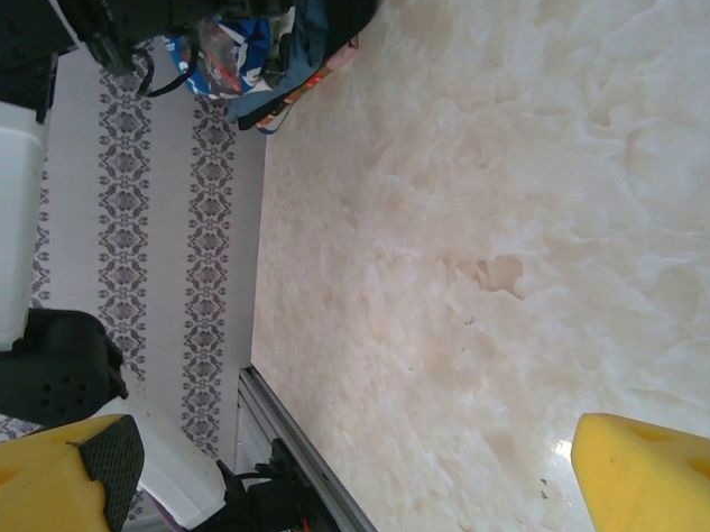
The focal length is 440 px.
In terms of distance from the camera, does the point at (621, 130) exceed the point at (444, 73)? True or false? Answer: False.
Quick one: depth of the point at (556, 143)? Measure in mm. Answer: 258 mm.
Is the point at (426, 416) at less than 200 mm from the camera? True or false? Answer: False.
